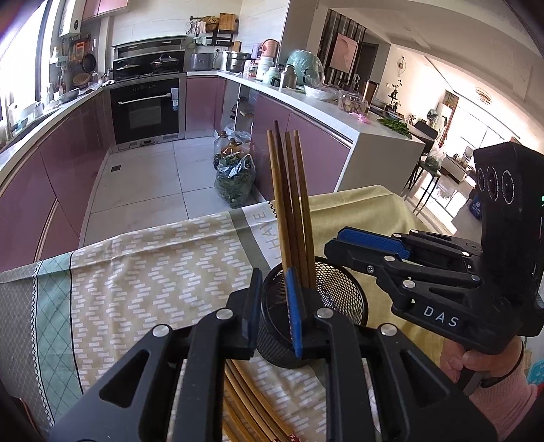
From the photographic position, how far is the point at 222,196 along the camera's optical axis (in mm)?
1423

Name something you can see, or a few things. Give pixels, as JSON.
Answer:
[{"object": "black wire-mesh cup", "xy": [335, 299]}, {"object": "pink sleeve", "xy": [506, 400]}]

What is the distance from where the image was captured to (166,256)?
25.5 cm

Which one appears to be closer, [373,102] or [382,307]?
[382,307]

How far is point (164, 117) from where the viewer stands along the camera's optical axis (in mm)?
1806

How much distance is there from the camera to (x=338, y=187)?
745mm

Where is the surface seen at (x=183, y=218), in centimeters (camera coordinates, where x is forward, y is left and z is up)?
(127.9, 59.1, 1.0)

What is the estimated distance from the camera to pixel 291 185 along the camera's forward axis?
6.26 inches

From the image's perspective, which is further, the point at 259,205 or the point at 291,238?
the point at 259,205

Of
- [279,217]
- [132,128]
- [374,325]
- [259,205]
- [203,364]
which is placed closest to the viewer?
[203,364]

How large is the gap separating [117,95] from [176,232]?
2138 millimetres

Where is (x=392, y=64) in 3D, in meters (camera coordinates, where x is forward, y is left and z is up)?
(2.992, -2.546, 3.339)

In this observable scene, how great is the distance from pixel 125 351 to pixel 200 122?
2.366 m

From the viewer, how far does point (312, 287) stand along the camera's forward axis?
17.4 centimetres

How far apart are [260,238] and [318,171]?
0.600 meters

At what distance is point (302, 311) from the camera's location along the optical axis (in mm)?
81

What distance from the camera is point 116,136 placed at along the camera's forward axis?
5.302 feet

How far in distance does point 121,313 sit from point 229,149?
1.475m
